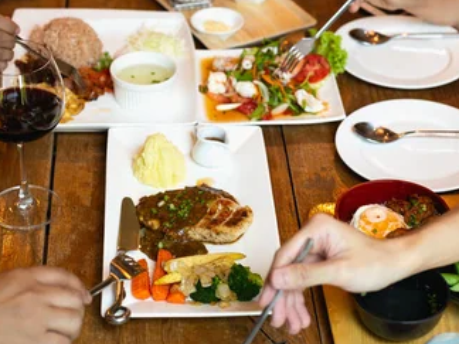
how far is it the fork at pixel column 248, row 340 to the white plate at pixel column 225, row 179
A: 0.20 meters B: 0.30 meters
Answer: B: 0.30 meters
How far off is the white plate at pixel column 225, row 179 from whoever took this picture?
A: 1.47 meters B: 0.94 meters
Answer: A: 1.47 meters
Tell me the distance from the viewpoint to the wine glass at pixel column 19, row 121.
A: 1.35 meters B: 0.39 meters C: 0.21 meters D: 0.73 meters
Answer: A: 1.35 meters
